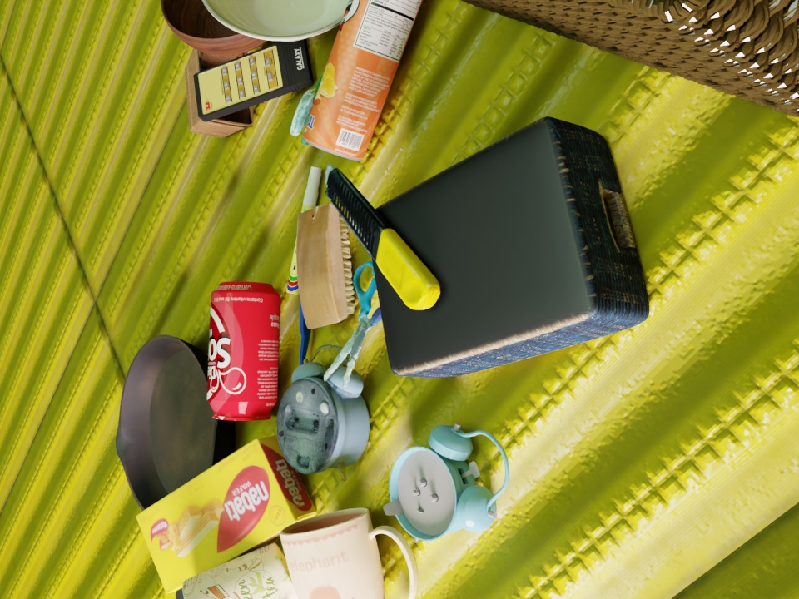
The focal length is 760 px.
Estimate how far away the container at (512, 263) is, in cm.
57.0
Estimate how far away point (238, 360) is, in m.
0.774
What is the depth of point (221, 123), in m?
0.876
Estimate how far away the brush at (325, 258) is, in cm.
74.2
